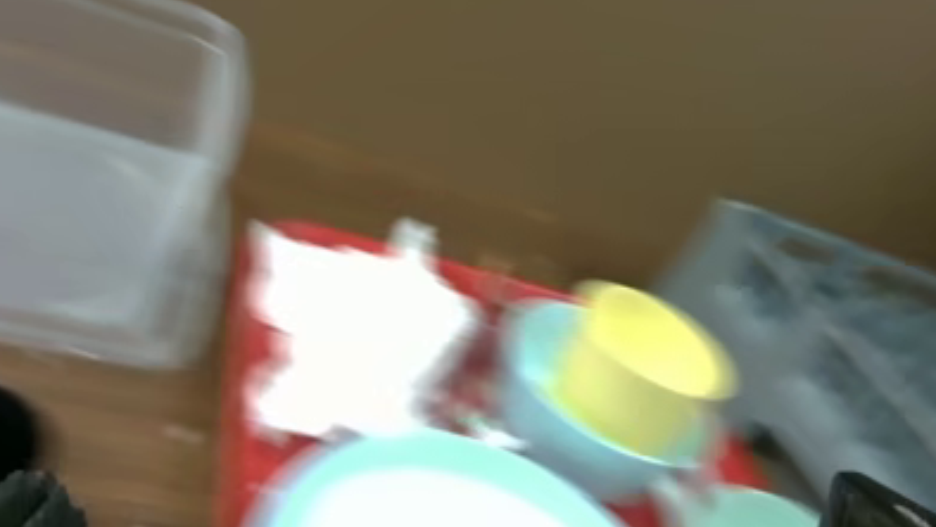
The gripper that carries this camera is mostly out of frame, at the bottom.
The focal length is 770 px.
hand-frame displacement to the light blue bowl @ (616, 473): 8 centimeters right / 19 centimeters down / 21 centimeters forward
